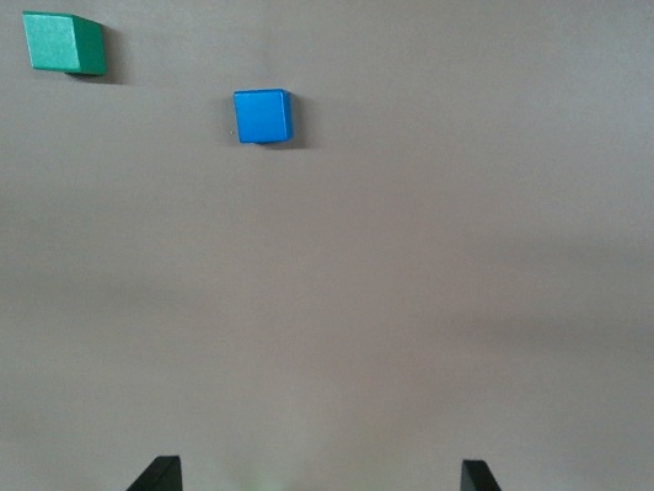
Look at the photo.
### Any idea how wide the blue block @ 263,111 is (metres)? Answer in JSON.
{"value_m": 0.055}

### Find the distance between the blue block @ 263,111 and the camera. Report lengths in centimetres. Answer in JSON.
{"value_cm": 47.4}

